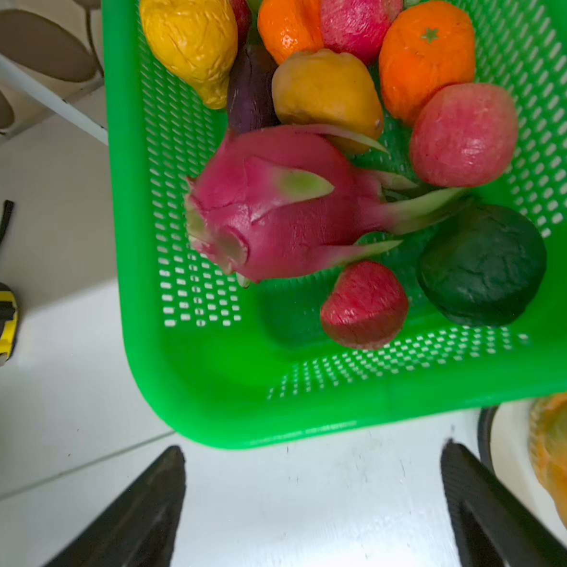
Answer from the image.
In this shot, the vertical image direction of the green basket located at [244, 377] with respect to the dragon fruit located at [282, 207] is down.
With respect to the green basket located at [244, 377], the smooth orange toy fruit located at [429, 42] is positioned to the right in the frame.
Measured against the dragon fruit located at [282, 207], the smooth orange toy fruit located at [429, 42] falls to the right in the image.
Vertical direction of the dragon fruit located at [282, 207] from the smooth orange toy fruit located at [429, 42] in the frame: down
